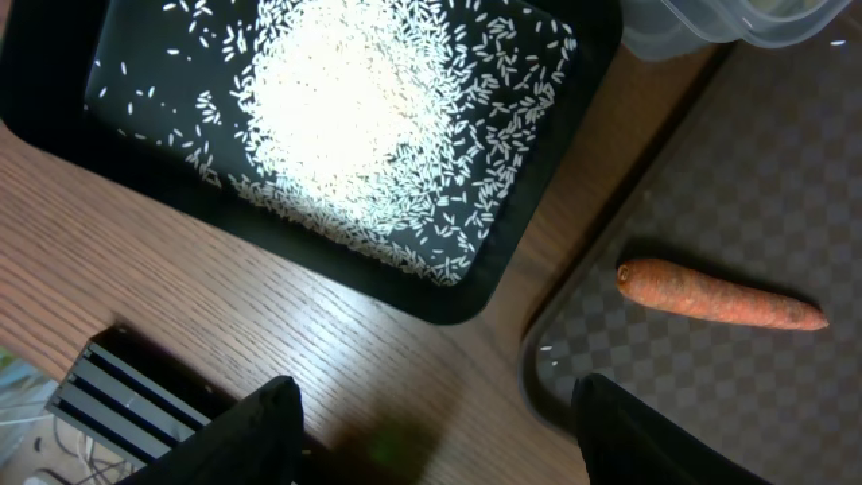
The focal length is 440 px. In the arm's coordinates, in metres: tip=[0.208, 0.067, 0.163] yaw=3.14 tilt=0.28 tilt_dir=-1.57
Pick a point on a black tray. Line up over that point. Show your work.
Black tray: at (55, 28)
Where the gripper would land: (433, 250)
Offset right in the picture ≈ -0.197 m
Offset up in the picture ≈ 0.119 m
Picture right, in the arm's axes = (cos(yaw), sin(yaw)) = (cos(3.14), sin(3.14)) = (-1.000, 0.002)
Picture up, in the arm's axes = (-sin(yaw), cos(yaw)) = (-0.002, -1.000)
Move = offset right * picture right + offset up * picture up = -0.197 * (-1.000, 0.002) + 0.119 * (-0.002, -1.000) = (0.197, -0.119) m
New position = tip + move = (0.208, 0.067) + (0.197, -0.119) = (0.405, -0.052) m
Distance to move = sqrt(0.197^2 + (-0.119)^2) = 0.230 m
Lined up before the move (within 0.02 m)? 0.230 >= 0.02, so no
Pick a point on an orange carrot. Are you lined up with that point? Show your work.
Orange carrot: at (656, 283)
Where the gripper would land: (433, 250)
Offset right in the picture ≈ 0.123 m
Offset up in the picture ≈ -0.013 m
Picture right, in the arm's axes = (cos(yaw), sin(yaw)) = (cos(3.14), sin(3.14)) = (-1.000, 0.002)
Picture up, in the arm's axes = (-sin(yaw), cos(yaw)) = (-0.002, -1.000)
Move = offset right * picture right + offset up * picture up = 0.123 * (-1.000, 0.002) + (-0.013) * (-0.002, -1.000) = (-0.123, 0.013) m
New position = tip + move = (0.208, 0.067) + (-0.123, 0.013) = (0.085, 0.080) m
Distance to move = sqrt((-0.123)^2 + 0.013^2) = 0.124 m
Lined up (within 0.02 m)? 0.124 >= 0.02, so no
